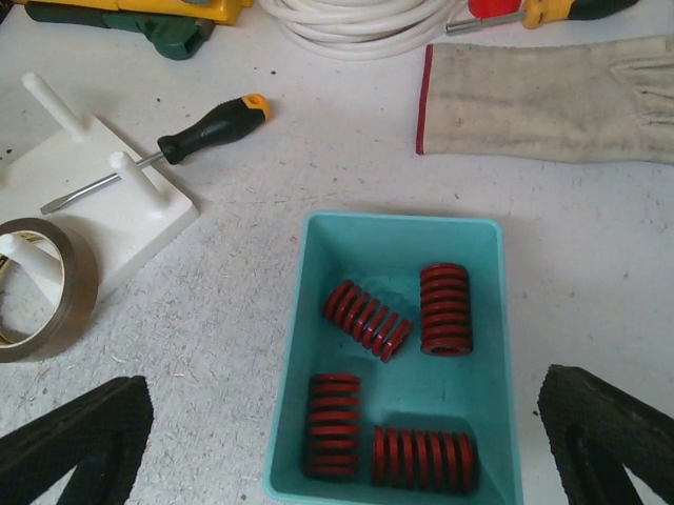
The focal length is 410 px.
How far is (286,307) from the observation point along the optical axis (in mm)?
280

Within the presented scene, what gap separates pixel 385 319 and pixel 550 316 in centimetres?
10.7

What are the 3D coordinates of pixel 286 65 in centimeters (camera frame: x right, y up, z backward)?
(-4.5, 17.7, -39.0)

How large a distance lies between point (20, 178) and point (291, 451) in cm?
32.5

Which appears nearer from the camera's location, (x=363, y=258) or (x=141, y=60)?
(x=363, y=258)

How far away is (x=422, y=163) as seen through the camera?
328mm

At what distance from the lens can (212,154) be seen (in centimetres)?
34.6

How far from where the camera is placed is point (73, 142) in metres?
0.357

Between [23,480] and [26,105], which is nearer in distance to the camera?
[23,480]

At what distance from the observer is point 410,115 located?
352 mm

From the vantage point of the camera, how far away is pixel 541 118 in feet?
1.026

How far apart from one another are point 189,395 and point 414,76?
32.2 cm

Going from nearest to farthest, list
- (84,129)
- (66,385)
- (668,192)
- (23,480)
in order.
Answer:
(23,480) → (66,385) → (668,192) → (84,129)

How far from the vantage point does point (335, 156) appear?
1.104ft

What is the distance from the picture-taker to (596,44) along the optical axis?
1.157ft

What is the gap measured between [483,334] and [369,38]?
0.290 m

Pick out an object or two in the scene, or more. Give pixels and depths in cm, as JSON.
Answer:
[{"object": "black-handled screwdriver", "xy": [211, 126], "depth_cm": 32.7}, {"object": "grey glove", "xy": [548, 95], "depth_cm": 32.4}, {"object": "longest spring", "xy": [421, 460], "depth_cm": 21.2}, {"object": "teal tray", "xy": [400, 221], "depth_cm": 22.8}]

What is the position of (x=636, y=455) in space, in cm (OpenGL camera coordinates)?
(4.8, -3.3, -6.4)
